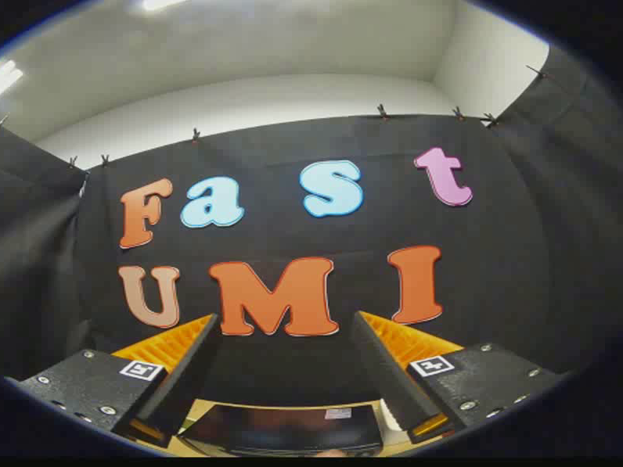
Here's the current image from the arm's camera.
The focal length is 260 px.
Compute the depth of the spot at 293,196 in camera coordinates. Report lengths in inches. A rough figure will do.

31 in

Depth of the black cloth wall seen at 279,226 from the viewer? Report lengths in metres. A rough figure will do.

0.78 m

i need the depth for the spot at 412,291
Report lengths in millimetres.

718 mm

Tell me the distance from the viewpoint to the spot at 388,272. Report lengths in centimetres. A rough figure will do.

73 cm

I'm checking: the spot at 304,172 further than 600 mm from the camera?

Yes

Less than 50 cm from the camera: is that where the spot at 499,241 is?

No

